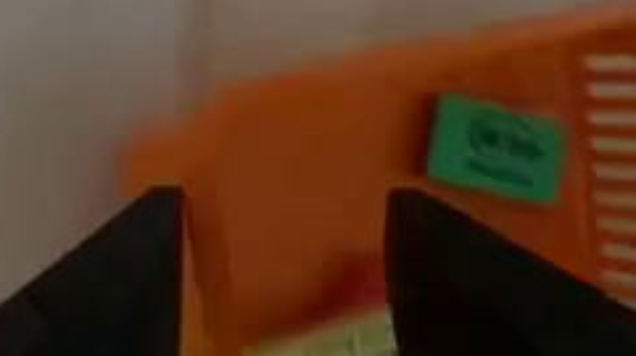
open gripper how much for the green eraser @ <494, 151>?
A. 0.8 in B. 0.4 in
Answer: A
For this image, determine the depth of the green eraser @ <494, 151>.
A. 4.4 in B. 8.1 in
Answer: B
